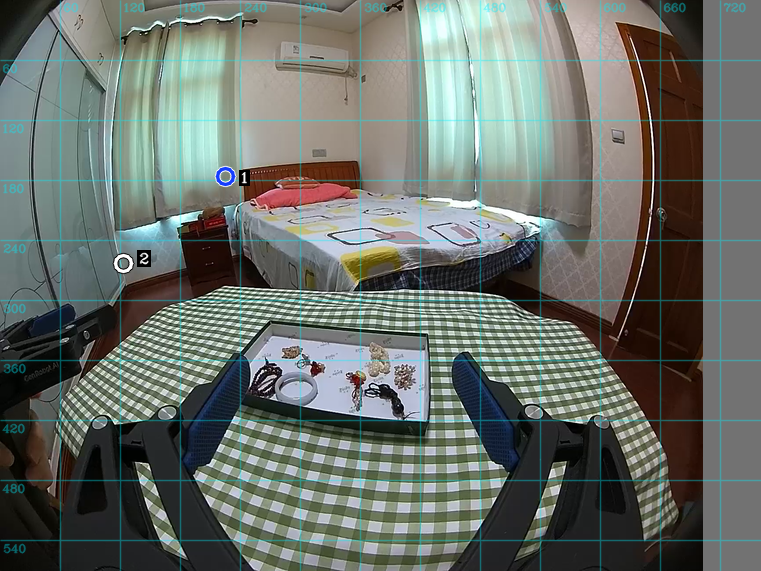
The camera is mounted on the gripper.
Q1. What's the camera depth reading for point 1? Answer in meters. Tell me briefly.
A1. 2.25 m from the camera.

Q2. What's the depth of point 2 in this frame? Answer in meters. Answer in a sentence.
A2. Point 2 sits about 1.98 m away.

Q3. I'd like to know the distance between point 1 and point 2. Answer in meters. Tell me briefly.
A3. Somewhere around 1.37 m.

